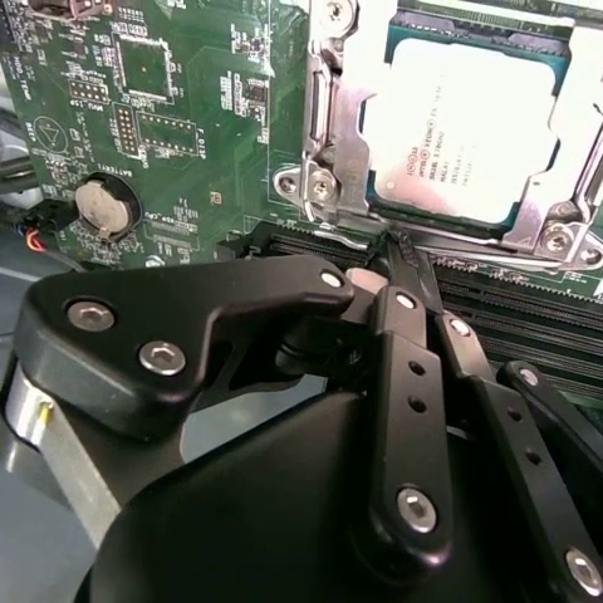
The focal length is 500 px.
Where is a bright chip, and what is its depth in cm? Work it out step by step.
Pixel: (457, 137)
Edges: (366, 113), (554, 148)
Apparent size = sqrt((554 - 366)^2 + (148 - 113)^2) = 191 px
Actual size: about 4.9 cm
Distance = focal length * actual size / apparent size = 500 * 4.9 / 191 = 12.8 cm
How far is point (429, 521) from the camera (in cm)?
6.5
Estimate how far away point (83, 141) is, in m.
0.17
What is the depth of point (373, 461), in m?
0.07
